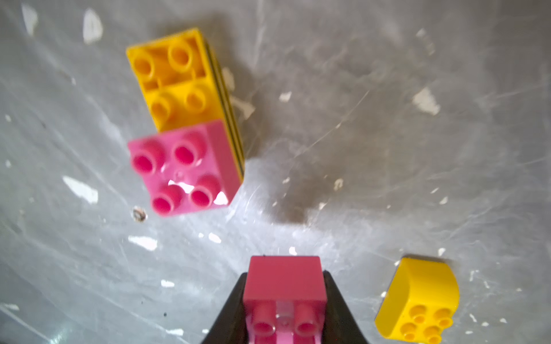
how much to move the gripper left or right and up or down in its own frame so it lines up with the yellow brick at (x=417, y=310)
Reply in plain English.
The alignment correction needed for the yellow brick at (x=417, y=310) in the end effector's frame is 8.5 cm to the right and 3.9 cm down.

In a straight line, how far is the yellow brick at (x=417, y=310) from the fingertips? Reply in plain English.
Measured at the fingertips, my distance to the yellow brick at (x=417, y=310) is 9.4 cm.

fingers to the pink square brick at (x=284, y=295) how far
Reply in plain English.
The separation between the fingertips and the pink square brick at (x=284, y=295) measures 2.3 cm.

